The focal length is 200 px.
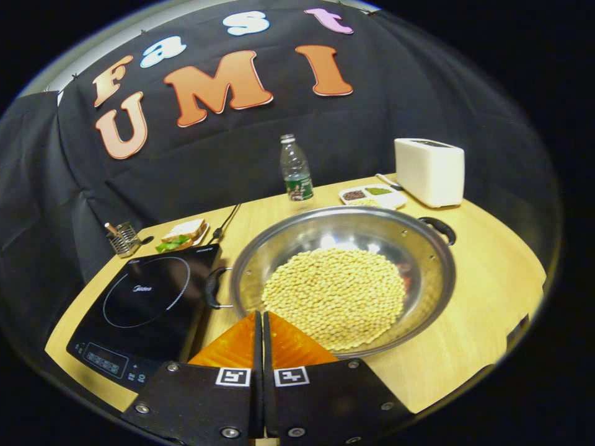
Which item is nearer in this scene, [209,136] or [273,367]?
[273,367]

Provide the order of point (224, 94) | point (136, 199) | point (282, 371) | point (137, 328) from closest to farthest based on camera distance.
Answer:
1. point (282, 371)
2. point (137, 328)
3. point (224, 94)
4. point (136, 199)

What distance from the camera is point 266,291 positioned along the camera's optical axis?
0.833 ft

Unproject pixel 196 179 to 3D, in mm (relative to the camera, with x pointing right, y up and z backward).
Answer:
(-368, 189, -645)

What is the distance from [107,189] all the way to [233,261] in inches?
32.95

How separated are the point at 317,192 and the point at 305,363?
0.589m

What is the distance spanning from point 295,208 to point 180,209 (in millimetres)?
532

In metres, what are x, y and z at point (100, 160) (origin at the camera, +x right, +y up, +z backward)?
(-0.863, 0.345, -0.506)

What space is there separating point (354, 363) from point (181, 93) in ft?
2.684

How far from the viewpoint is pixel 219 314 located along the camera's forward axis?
24.4 centimetres

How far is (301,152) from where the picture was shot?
404 millimetres

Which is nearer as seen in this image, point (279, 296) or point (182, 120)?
point (279, 296)

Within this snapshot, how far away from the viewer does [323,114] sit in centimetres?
58.2

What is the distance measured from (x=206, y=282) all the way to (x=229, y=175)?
51.1 cm

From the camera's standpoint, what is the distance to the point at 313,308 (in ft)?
0.714

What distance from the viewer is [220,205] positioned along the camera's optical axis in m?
0.717

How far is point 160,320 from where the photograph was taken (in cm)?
18.3

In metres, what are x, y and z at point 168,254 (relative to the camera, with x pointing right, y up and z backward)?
(-0.255, -0.072, -0.331)

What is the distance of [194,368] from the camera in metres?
0.053

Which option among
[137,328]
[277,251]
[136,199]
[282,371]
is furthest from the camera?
[136,199]

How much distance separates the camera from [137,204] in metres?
0.662

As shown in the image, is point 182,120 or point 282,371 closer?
point 282,371

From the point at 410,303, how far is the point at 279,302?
0.167m
